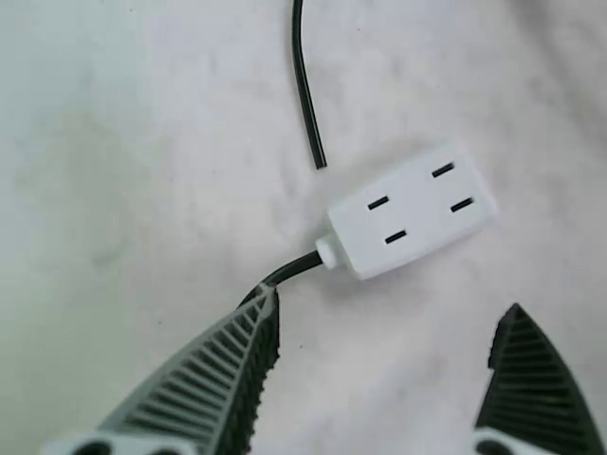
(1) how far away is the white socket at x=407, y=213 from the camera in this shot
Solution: 5.1 inches
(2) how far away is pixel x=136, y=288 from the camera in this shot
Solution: 6.5 inches
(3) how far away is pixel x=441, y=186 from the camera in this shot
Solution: 5.0 inches
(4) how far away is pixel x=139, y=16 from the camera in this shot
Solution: 6.7 inches
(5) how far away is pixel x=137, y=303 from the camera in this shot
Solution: 6.5 inches
